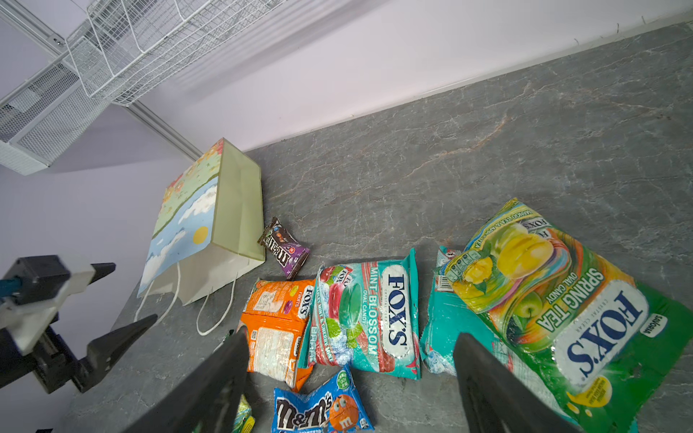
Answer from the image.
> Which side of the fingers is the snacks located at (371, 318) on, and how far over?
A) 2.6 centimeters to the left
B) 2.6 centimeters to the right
B
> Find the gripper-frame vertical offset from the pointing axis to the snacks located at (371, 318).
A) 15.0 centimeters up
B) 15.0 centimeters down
B
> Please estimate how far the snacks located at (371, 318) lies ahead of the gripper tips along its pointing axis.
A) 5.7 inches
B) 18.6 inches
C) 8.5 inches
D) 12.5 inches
A
